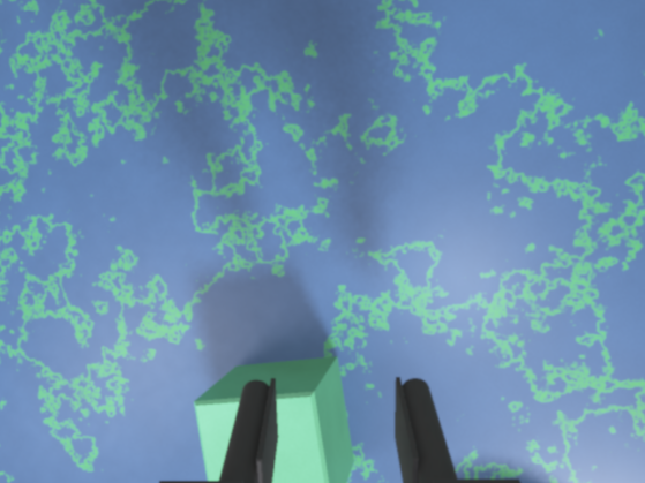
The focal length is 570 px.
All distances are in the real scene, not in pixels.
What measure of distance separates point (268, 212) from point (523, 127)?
11.0cm

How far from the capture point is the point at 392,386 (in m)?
0.24

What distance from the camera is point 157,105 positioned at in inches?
10.09

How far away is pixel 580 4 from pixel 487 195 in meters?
0.08

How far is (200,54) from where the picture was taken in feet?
0.82

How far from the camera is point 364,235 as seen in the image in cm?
24.2

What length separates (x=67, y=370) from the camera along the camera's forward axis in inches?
10.97

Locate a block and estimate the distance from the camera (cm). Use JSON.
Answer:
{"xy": [302, 434], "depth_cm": 20.5}

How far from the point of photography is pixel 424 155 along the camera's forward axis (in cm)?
23.4

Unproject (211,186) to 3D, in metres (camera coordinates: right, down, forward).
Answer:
(-0.049, -0.025, 0.254)

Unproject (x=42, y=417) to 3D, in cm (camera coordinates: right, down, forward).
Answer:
(-14.0, 8.8, 28.4)

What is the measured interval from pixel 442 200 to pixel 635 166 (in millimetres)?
72

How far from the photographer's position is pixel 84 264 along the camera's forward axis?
0.27m

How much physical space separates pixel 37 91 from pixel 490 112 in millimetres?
206

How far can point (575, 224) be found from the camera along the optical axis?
8.81 inches
